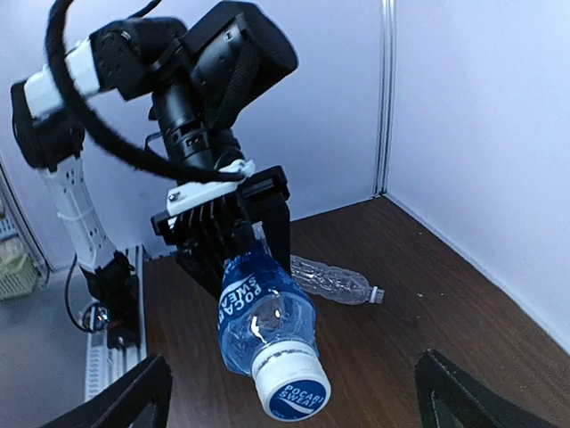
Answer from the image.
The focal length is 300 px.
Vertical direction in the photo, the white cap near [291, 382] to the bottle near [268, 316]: up.
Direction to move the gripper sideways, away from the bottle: right.
